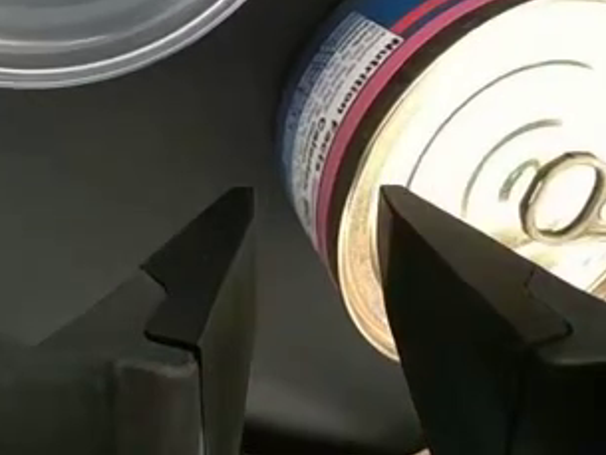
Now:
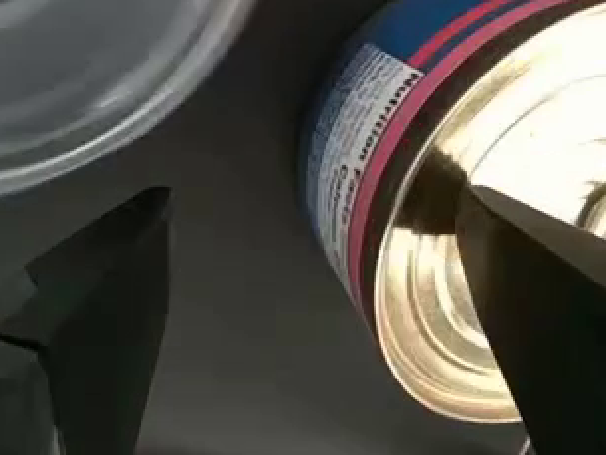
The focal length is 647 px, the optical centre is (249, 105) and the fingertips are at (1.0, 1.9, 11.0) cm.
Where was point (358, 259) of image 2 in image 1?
[326, 205]
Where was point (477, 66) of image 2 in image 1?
[450, 36]
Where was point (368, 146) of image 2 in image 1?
[347, 100]
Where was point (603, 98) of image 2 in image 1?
[555, 81]
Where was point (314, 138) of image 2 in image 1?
[296, 95]
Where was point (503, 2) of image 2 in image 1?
out of view
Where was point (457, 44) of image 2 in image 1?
[436, 16]
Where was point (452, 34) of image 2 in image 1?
[431, 8]
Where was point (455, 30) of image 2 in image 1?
[435, 5]
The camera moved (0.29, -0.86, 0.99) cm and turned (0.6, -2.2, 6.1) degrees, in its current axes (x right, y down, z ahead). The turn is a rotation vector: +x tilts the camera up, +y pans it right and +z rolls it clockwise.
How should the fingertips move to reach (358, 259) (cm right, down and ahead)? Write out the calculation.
Same point in image 1: (326, 205)
Lens distortion: small
Without the rotation = (326, 205) rotated by (-0.6, 2.2, -6.1) degrees = (362, 202)
Parallax in y = 202 - 259 = -57 px
Pixels from centre = 202 - 105 = 97 px
Depth = (focal length × move down - pixels from centre × move ahead) / parallax = (647 × (-0.86) - 97 × 0.99) / (-57) = (-556.42 - 96.03) / (-57) = -652.45 / (-57) = 11.4 cm
Right of the camera = (x - centre x) × depth / focal length = (358 - 249) × 11.4 / 647 = 1.9 cm
Down from the camera = (y - centre y) × depth / focal length = (259 - 105) × 11.4 / 647 = 2.7 cm
Offset = (right, down, depth) - fingertips = (1.9, 2.7, 11.4) - (1.0, 1.9, 11.0) = (0.9, 0.8, 0.4) cm
Would the fingertips close on that exact spot? yes
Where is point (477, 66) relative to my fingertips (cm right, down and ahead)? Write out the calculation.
Same point in image 1: (450, 36)
Lens distortion: small
Without the rotation = (450, 36) rotated by (-0.6, 2.2, -6.1) degrees = (469, 19)
Parallax in y = 19 - 66 = -47 px
Pixels from centre = 19 - 105 = -86 px
Depth = (focal length × move down - pixels from centre × move ahead) / parallax = (647 × (-0.86) - (-86) × 0.99) / (-47) = (-556.42 - (-85.14)) / (-47) = -471.28 / (-47) = 10.0 cm
Right of the camera = (x - centre x) × depth / focal length = (477 - 249) × 10.0 / 647 = 3.5 cm
Down from the camera = (y - centre y) × depth / focal length = (66 - 105) × 10.0 / 647 = -0.6 cm
Offset = (right, down, depth) - fingertips = (3.5, -0.6, 10.0) - (1.0, 1.9, 11.0) = (2.5, -2.5, -1.0) cm
Would the fingertips close on that exact spot? no
